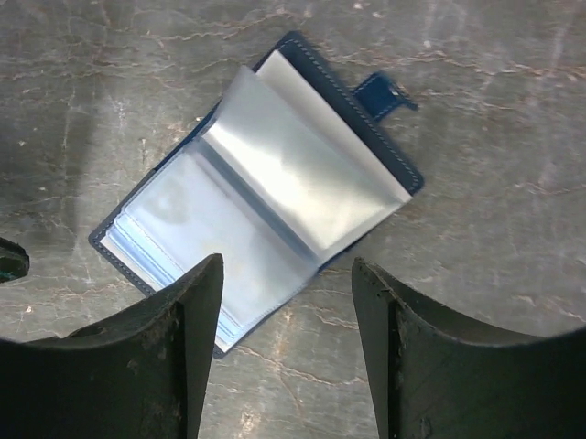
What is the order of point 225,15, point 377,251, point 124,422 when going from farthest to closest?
point 377,251, point 225,15, point 124,422

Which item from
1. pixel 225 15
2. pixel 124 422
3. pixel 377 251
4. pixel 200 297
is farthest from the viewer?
pixel 377 251

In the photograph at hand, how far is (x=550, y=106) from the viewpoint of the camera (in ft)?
0.627

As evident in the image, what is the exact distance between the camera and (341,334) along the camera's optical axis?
0.215m

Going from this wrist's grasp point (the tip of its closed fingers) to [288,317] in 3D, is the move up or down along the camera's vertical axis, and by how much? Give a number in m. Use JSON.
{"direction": "down", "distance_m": 0.040}

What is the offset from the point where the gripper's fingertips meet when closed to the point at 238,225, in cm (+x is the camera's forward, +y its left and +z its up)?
(3.7, 2.5, 1.5)

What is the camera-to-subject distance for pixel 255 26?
0.597 feet

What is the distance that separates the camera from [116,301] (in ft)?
0.687

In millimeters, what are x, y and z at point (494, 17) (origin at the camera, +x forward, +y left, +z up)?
(182, -105, 104)

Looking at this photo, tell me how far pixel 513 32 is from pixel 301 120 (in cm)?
11.9

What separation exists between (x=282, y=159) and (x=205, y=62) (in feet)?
0.212

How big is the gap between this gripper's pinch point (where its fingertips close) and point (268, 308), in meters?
0.060

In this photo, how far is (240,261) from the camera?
192mm

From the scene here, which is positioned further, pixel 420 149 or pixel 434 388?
pixel 420 149

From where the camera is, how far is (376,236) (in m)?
0.204

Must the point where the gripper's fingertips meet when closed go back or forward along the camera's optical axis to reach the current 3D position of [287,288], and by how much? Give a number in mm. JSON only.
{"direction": "forward", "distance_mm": 47}

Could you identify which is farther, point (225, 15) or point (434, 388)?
point (225, 15)

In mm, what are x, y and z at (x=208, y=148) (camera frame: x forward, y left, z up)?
(180, 42, 36)

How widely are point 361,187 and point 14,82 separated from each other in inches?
7.49

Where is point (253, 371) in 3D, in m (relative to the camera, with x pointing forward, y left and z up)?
(0.219, 0.023, -0.093)

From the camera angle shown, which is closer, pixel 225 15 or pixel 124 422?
pixel 124 422

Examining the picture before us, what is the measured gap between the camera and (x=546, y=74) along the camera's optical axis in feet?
0.616

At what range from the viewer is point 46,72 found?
0.185 m

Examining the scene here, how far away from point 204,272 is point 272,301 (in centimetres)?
8.3

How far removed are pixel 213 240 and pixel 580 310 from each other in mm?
221

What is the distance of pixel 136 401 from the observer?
0.067 meters

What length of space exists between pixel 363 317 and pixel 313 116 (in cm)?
10.8
